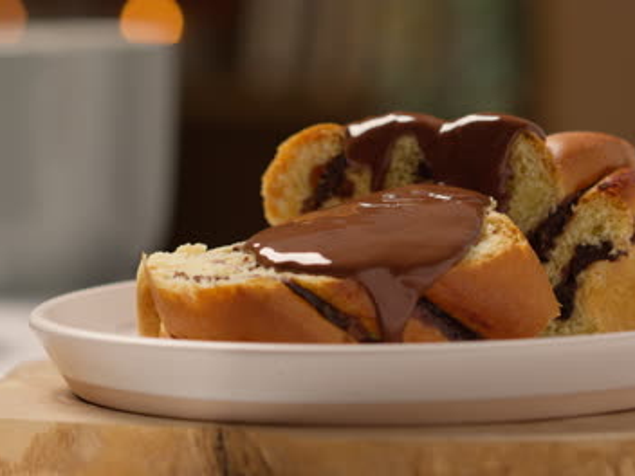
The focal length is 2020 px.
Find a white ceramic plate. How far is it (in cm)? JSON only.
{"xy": [394, 368], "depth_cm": 50.9}
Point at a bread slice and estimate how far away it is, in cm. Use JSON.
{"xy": [340, 303], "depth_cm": 54.3}
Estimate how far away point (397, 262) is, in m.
0.541
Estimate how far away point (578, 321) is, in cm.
64.8
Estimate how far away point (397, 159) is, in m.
0.655
